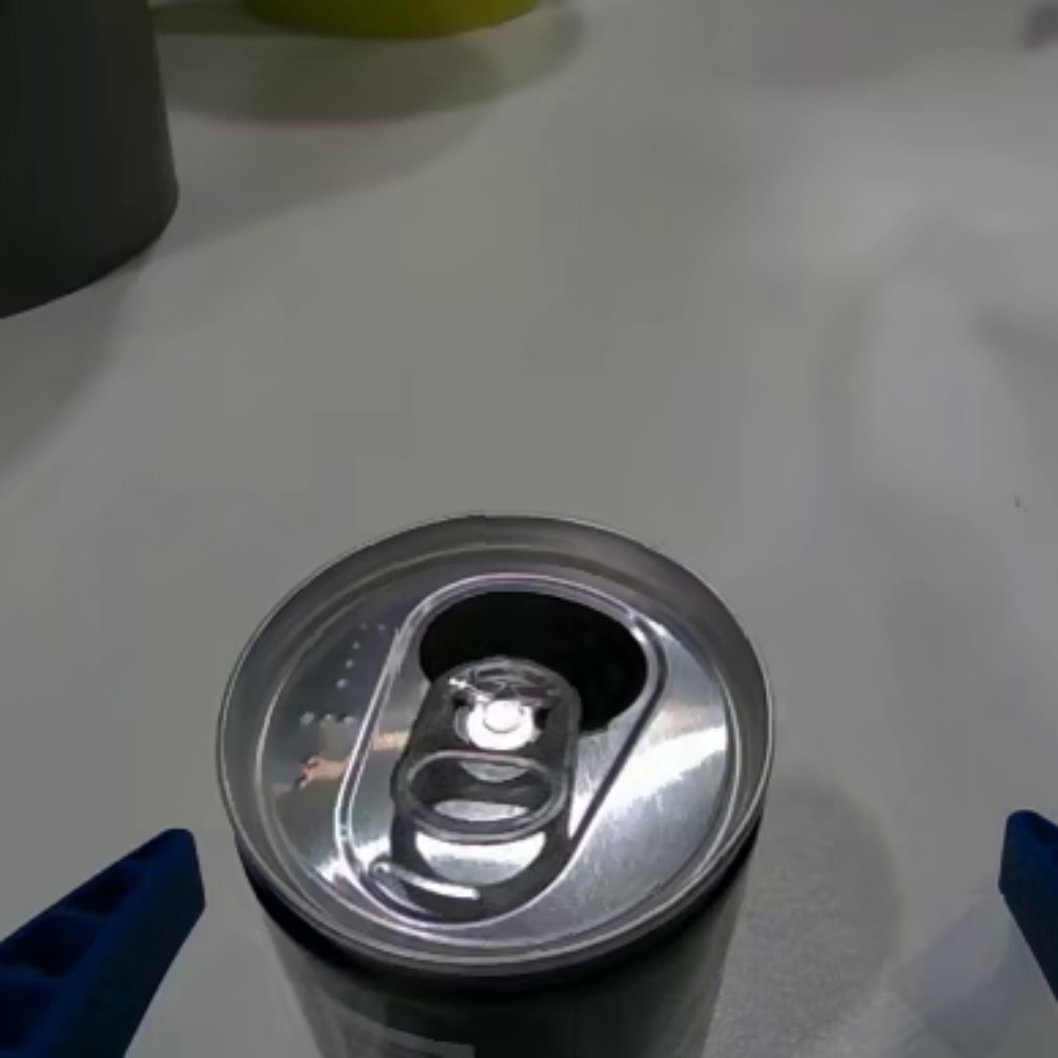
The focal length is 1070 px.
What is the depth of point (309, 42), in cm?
49.6
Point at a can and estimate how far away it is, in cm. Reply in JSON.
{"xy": [505, 846], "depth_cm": 9.5}
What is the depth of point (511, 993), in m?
0.089
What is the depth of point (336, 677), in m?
0.106
